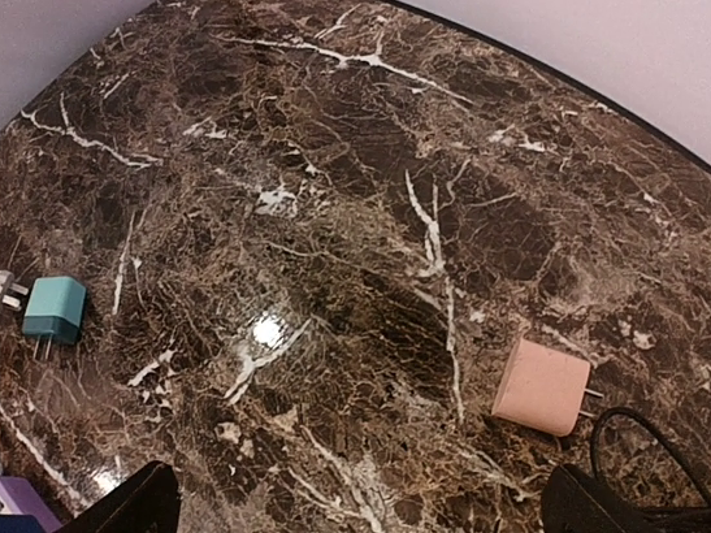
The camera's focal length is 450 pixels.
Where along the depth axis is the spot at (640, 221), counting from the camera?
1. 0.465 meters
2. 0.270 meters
2. 0.270 meters

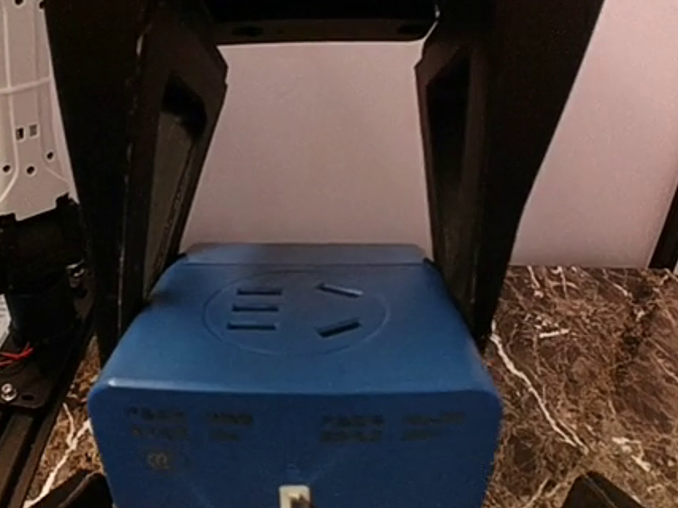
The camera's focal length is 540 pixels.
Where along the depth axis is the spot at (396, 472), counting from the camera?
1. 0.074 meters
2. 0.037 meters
1. 0.074 meters

